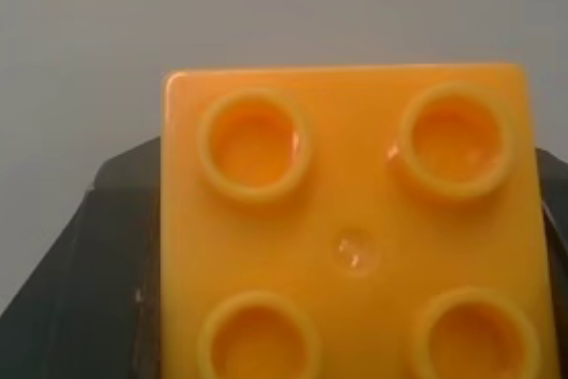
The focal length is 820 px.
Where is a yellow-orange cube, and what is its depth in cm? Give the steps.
Position in the image: (357, 291)
Endpoints: (162, 265), (546, 258)
Size in pixels = sqrt((546 - 162)^2 + (265 - 258)^2) = 384 px
Physical size: about 3.3 cm
Distance from the camera = focal length * physical size / size in pixels = 820 * 3.3 / 384 = 7.0 cm
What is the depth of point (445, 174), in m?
0.073
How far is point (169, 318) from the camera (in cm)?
7.0
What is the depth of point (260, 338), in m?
0.069
